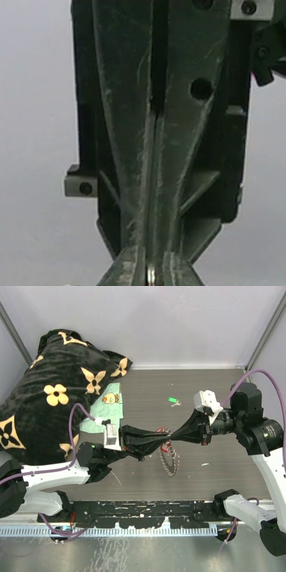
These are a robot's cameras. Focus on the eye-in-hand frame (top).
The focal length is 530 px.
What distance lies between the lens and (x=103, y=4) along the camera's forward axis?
7.78 inches

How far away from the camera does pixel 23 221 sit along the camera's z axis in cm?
72.5

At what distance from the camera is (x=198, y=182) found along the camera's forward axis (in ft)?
0.681

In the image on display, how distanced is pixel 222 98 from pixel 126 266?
10.0 cm

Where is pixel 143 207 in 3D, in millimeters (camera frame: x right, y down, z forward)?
(0, 21, 169)

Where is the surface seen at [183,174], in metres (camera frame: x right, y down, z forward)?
(0.014, 0.011, 0.176)

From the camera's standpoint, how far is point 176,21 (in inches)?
7.71

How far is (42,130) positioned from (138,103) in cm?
53.3

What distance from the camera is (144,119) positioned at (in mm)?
187

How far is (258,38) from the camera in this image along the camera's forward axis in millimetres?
278

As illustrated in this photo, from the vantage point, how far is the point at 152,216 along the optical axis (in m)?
0.168

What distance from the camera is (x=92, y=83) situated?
21.7 centimetres

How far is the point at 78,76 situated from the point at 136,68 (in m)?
0.035

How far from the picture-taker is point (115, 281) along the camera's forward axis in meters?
0.117

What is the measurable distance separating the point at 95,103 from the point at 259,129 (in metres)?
0.491

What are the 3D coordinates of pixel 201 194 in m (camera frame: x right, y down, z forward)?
(0.022, 0.020, 0.203)

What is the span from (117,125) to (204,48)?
42 mm
